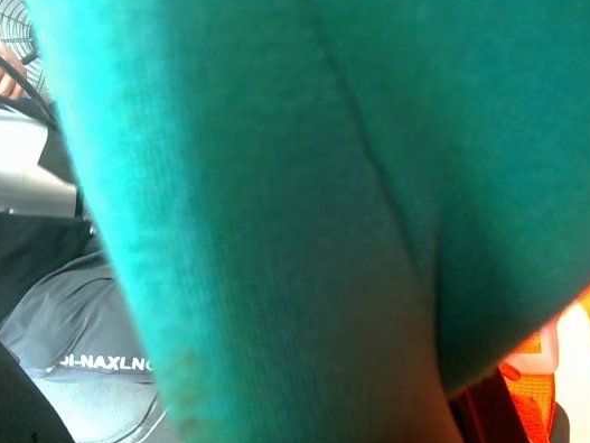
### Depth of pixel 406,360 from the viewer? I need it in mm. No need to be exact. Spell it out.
Sixty-two millimetres.

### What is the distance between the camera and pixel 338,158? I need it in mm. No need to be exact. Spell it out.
Sixty millimetres.

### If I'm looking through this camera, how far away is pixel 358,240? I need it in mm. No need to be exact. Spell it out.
Sixty-one millimetres.

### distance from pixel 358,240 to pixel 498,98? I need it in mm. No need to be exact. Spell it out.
Twenty-eight millimetres.

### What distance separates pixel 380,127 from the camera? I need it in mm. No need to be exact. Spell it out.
Sixty millimetres.

